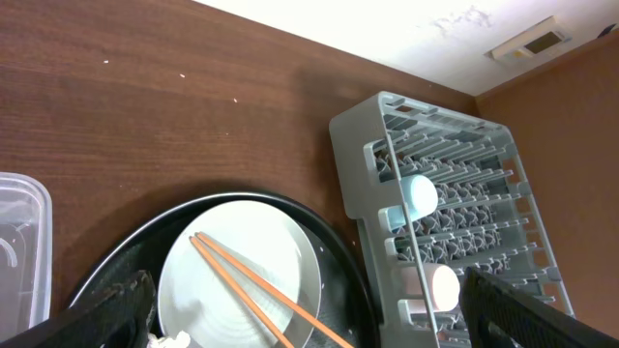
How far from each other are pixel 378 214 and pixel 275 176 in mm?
152

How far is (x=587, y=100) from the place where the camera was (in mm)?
734

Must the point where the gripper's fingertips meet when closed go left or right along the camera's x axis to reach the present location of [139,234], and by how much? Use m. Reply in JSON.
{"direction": "left", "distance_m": 0.159}

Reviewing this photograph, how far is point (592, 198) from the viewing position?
2.346 ft

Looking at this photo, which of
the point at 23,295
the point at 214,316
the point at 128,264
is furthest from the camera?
the point at 214,316

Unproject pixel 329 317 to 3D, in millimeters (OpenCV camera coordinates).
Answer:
(25, 185, 406)

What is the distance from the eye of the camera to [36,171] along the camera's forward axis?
0.273 metres

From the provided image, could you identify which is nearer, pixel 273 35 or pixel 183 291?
pixel 183 291

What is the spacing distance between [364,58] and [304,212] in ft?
1.289

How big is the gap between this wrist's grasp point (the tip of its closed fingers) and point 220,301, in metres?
0.270

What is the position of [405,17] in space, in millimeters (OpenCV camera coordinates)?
(168, -276, 548)

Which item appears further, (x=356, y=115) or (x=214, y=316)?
(x=356, y=115)

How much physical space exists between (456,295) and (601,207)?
0.559m

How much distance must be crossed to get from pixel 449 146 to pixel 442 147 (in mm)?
14

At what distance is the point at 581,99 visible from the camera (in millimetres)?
742

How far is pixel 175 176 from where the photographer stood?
0.345m

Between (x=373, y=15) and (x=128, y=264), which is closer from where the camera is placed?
(x=128, y=264)

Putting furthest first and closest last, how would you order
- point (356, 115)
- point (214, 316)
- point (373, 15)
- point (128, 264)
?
1. point (373, 15)
2. point (356, 115)
3. point (214, 316)
4. point (128, 264)

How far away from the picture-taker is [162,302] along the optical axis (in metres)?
0.291

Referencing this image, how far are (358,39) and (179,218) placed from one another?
45.6cm

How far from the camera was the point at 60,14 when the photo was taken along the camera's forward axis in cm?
32.3

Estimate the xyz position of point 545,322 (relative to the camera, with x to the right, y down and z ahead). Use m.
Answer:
(0.048, 0.030, 0.063)

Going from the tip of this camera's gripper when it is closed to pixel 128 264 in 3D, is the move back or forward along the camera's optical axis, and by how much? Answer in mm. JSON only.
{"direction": "forward", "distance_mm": 196}

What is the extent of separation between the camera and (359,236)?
48.0 cm

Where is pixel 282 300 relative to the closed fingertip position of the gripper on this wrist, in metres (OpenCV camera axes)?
(-0.030, 0.108, 0.260)

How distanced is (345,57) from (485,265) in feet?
1.652

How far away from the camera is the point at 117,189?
307 mm
